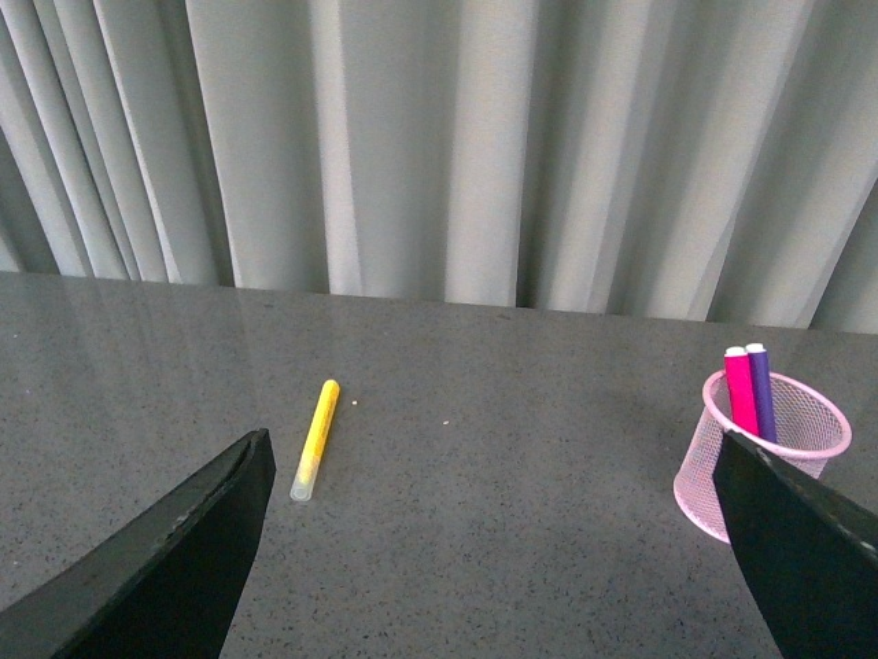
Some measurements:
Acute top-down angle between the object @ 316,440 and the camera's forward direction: 1°
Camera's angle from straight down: 60°
